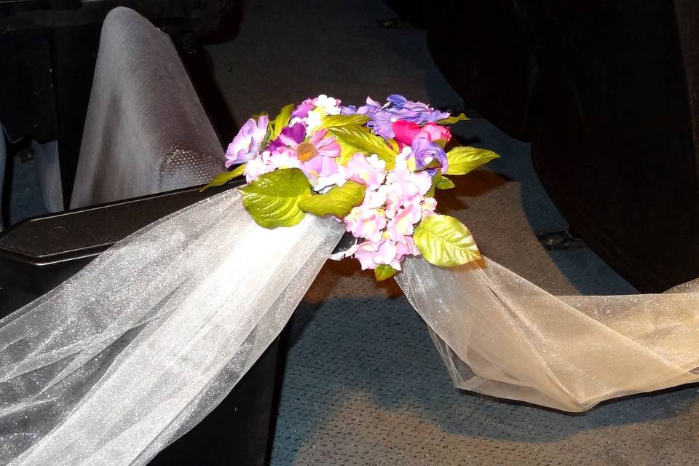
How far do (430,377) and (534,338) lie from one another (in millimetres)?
532

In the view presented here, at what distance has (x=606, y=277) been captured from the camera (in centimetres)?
183

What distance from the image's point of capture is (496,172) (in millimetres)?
2139

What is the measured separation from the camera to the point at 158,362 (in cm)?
83

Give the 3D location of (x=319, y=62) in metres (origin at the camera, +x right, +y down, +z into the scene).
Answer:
(-0.11, -0.60, 2.59)

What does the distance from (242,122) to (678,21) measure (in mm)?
1320

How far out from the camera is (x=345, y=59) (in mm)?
2621

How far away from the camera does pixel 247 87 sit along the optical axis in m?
2.40

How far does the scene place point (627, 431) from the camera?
148 cm

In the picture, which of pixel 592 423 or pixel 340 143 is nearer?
pixel 340 143

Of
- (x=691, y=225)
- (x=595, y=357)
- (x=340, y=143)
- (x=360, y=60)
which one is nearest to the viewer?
(x=340, y=143)

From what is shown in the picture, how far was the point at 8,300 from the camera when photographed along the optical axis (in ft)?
2.74

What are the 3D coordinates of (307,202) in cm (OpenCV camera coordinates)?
(-4, -3, 77)

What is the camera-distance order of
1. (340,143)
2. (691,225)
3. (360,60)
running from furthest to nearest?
1. (360,60)
2. (691,225)
3. (340,143)

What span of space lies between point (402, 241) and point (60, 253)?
0.37 m

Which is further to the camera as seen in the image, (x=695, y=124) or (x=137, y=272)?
(x=695, y=124)

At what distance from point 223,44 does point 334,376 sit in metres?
1.52

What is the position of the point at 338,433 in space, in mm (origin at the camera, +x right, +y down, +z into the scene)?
(-22, 388, 1425)

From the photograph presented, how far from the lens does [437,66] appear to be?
2361 millimetres

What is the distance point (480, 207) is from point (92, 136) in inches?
43.8

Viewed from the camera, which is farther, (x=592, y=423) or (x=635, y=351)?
(x=592, y=423)

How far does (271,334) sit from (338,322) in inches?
31.6

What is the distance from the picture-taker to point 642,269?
1555mm
